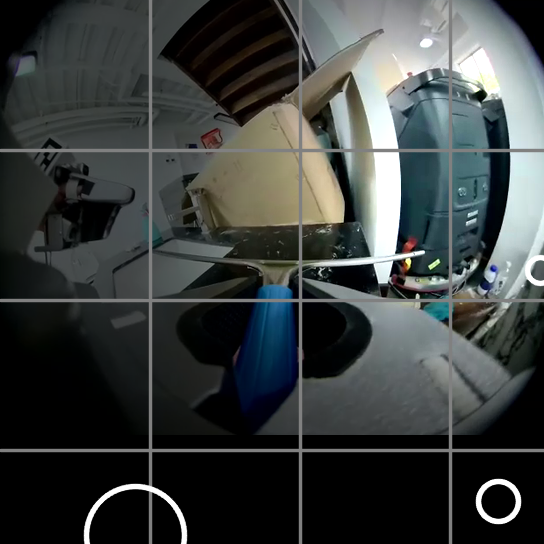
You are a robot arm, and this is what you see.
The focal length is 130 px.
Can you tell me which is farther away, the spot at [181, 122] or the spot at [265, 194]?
The spot at [181, 122]
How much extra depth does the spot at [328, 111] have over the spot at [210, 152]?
91.7 centimeters
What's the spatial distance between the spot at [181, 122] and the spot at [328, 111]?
279.7 centimeters
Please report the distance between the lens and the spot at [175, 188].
79.1 centimeters
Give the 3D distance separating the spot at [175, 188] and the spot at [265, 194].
80.0 centimeters
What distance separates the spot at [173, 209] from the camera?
89.9 centimeters
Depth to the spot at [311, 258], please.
21.2 centimeters
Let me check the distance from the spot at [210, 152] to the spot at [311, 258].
68.7 centimeters
